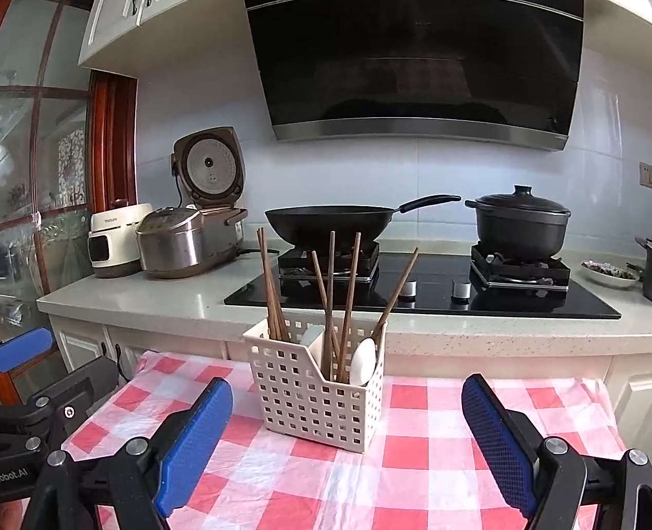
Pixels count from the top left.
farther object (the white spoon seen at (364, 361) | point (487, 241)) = point (487, 241)
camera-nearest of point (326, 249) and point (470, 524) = point (470, 524)
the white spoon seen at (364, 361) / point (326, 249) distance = 42.1 centimetres
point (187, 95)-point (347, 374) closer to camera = point (347, 374)
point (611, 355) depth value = 38.8 centimetres
